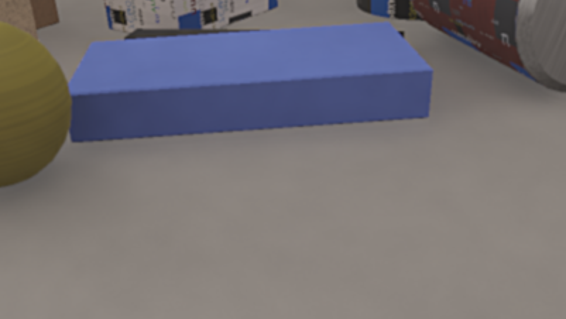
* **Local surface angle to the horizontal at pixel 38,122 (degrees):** 90 degrees
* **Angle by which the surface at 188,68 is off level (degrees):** 0 degrees
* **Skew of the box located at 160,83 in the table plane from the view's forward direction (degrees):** 85 degrees
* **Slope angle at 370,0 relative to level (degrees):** 86 degrees
